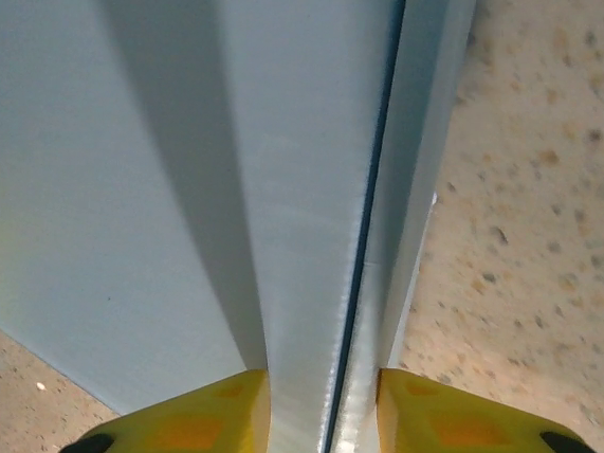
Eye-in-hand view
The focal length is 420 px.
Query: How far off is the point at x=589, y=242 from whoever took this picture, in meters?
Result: 0.084 m
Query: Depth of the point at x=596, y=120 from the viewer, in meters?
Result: 0.079 m
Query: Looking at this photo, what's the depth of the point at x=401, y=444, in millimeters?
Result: 66 mm
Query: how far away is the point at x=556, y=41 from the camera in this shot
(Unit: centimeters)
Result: 8.0 cm
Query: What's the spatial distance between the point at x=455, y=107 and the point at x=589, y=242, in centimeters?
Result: 4.1 cm
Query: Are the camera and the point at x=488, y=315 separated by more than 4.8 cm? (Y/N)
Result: Y
